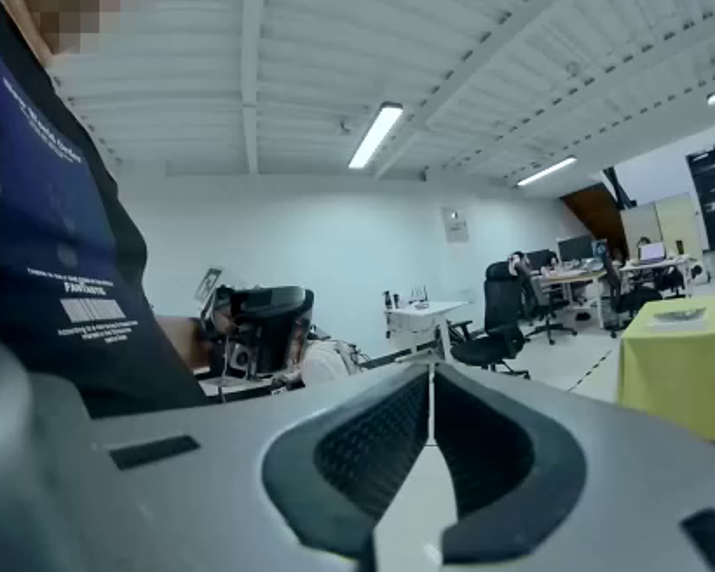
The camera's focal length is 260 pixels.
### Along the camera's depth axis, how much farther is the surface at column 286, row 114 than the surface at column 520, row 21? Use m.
~1.40 m

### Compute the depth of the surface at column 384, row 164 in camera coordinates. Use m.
~3.42 m

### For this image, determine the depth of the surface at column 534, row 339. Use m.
~3.09 m

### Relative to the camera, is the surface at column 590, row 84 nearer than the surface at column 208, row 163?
yes

